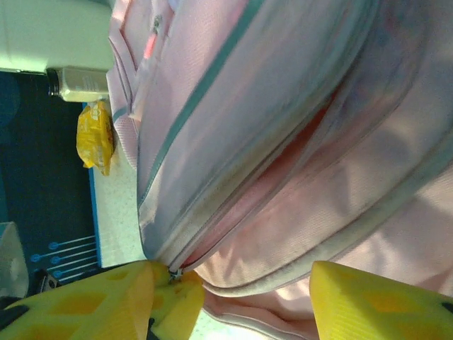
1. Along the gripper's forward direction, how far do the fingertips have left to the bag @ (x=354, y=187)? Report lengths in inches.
Around 1.6 inches
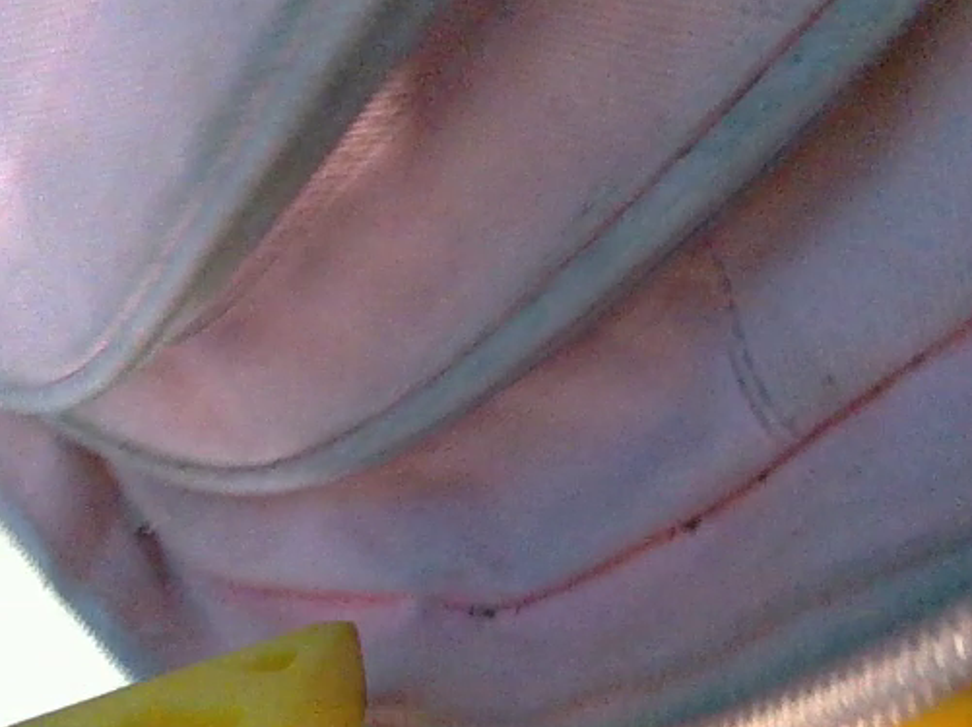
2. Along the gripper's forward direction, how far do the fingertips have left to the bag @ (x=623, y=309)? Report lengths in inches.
Around 0.6 inches
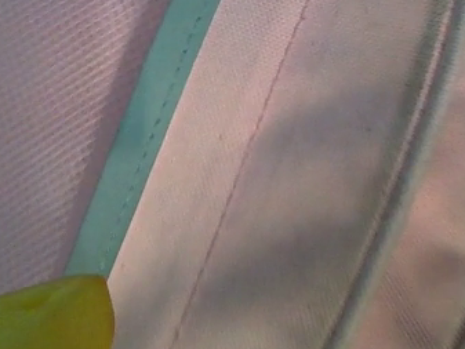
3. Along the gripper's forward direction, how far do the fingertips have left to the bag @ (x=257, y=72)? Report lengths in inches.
Around 1.6 inches
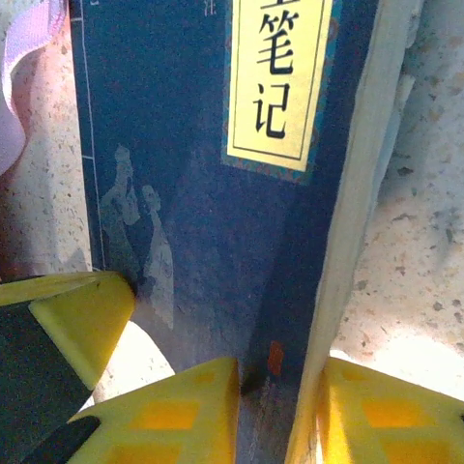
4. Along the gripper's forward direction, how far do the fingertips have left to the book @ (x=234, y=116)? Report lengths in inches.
Around 1.1 inches
